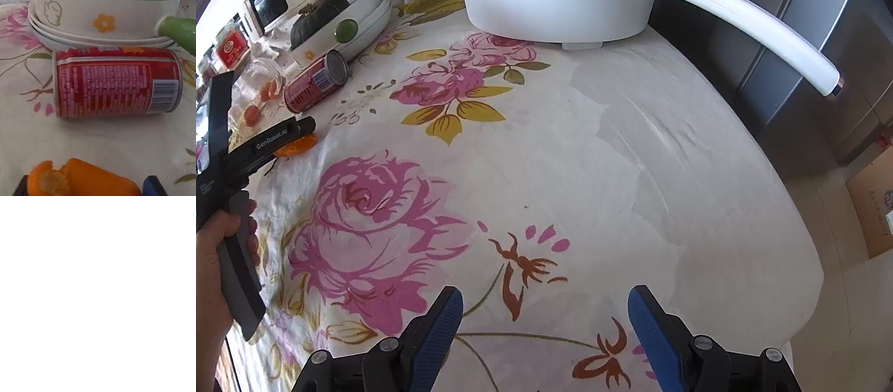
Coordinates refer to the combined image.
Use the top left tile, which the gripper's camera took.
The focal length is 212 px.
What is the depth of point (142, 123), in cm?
15.9
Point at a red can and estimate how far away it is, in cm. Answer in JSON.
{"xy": [117, 83], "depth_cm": 12.6}
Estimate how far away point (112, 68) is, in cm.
12.5
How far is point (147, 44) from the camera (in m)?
0.160
